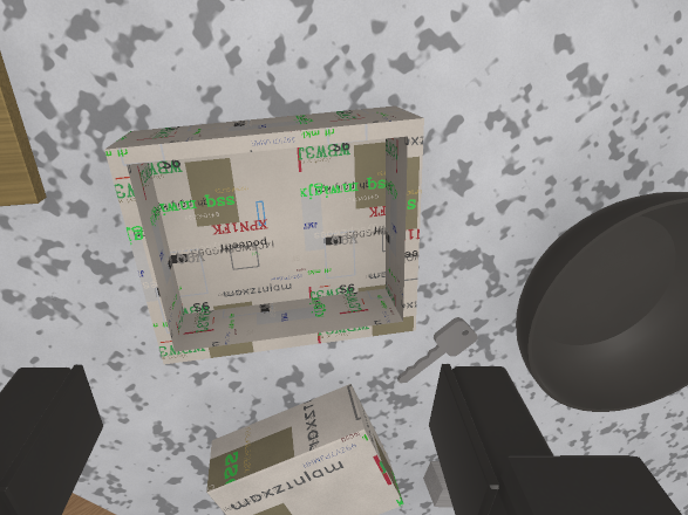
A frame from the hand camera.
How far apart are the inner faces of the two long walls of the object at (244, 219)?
approx. 9 cm
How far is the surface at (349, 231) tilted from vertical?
approx. 90°
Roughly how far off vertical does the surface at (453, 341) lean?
approx. 90°
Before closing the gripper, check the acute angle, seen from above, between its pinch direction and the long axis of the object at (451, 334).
approx. 43°
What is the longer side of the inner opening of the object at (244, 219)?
approx. 10 cm
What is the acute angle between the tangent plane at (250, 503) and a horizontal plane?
approx. 0°
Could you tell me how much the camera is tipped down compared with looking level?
approx. 60°
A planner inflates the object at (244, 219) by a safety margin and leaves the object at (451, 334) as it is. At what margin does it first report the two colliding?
approx. 4 cm
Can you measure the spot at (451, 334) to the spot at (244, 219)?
approx. 14 cm
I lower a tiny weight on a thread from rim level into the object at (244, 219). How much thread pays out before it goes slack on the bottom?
approx. 3 cm
